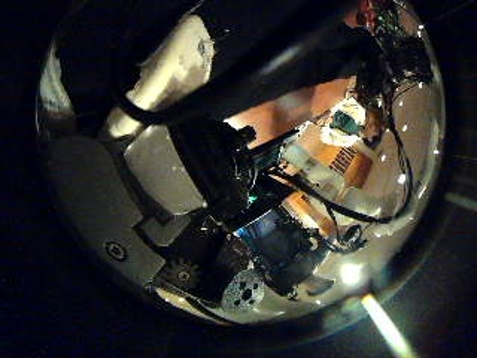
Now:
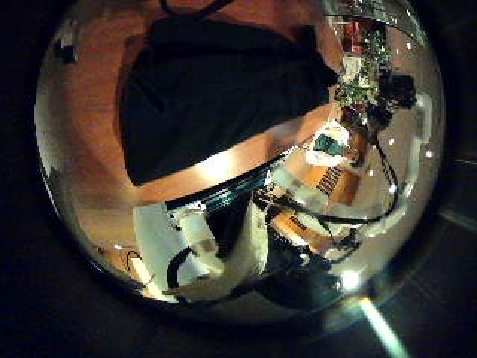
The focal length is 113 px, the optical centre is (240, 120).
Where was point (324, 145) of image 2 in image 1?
[340, 123]
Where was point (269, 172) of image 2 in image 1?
[282, 148]
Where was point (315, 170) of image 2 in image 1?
[329, 150]
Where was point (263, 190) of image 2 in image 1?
[276, 167]
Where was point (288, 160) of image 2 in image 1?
[303, 136]
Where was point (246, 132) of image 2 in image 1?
[250, 94]
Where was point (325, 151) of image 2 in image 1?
[341, 129]
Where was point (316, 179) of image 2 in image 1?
[330, 159]
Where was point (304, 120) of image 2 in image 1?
[321, 90]
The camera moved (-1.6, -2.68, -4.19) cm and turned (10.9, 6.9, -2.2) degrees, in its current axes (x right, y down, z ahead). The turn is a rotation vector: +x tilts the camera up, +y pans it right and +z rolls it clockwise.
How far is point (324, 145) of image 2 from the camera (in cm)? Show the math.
Same point in image 1: (340, 123)
Lens distortion: too large to triangulate
Depth by eye ≈ 104.2 cm
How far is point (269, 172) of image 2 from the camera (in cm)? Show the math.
Same point in image 1: (282, 148)
Lens distortion: small
With the camera's turn undone = (282, 148) rotated by (-10.9, -6.9, 2.2) degrees = (268, 172)
Parallax in x = 268 - 269 = -1 px, too small to triangulate
Depth by eye ≈ 52.0 cm
